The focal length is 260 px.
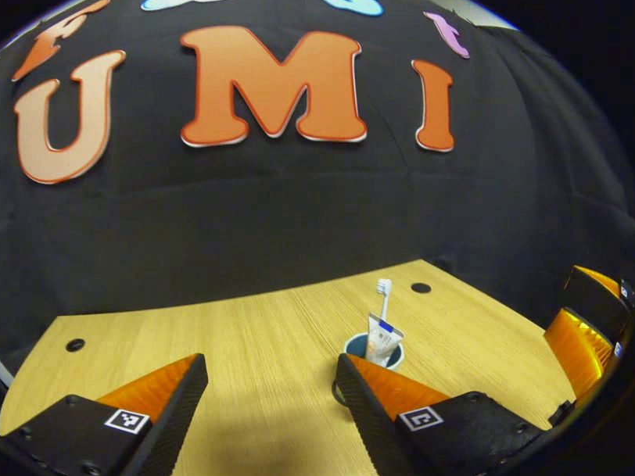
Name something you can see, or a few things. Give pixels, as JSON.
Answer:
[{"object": "cup", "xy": [356, 347]}]

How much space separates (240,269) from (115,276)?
29.4cm

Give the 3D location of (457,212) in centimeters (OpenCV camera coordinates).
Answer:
(45.9, -9.7, 71.8)

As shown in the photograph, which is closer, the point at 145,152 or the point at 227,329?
the point at 145,152

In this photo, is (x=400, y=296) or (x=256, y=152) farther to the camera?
(x=400, y=296)

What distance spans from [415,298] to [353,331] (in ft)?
0.679

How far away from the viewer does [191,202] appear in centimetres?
43.8

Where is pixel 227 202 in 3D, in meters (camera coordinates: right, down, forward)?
(-0.176, -0.083, 0.468)

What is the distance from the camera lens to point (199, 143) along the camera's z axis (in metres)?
0.401

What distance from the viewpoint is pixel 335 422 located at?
266 mm

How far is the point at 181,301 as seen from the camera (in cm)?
50.0

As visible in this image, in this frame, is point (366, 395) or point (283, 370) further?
point (283, 370)

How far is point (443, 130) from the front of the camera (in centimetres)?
61.7

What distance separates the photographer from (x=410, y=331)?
0.467m

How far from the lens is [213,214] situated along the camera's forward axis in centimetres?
46.5

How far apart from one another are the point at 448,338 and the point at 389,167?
469 millimetres

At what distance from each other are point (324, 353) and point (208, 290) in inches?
11.97

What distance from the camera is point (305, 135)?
1.581 ft
